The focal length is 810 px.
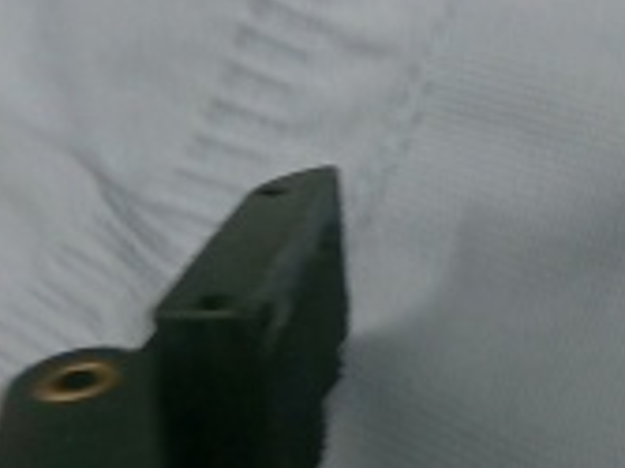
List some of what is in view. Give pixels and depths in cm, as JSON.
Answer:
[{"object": "hem", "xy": [533, 432], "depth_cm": 9.2}]

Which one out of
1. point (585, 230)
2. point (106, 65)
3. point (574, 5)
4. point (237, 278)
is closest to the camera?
point (237, 278)

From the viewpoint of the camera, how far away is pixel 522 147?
0.110 meters

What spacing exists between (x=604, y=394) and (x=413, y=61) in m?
0.064

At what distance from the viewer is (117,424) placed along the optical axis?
0.228 ft

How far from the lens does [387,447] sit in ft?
0.322

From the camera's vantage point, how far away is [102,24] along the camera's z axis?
170 millimetres

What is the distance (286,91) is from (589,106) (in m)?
0.054

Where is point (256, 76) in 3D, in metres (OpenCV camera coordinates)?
(-0.009, -0.027, 0.147)

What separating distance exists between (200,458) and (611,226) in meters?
0.056

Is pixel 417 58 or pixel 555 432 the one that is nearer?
pixel 555 432

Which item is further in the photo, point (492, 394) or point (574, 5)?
point (574, 5)

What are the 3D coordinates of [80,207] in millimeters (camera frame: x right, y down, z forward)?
(-38, -4, 149)

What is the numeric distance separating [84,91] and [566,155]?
0.096 meters

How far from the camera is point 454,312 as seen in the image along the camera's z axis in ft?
0.338

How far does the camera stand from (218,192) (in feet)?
0.454

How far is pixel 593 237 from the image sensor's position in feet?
0.322

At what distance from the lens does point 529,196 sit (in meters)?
0.105
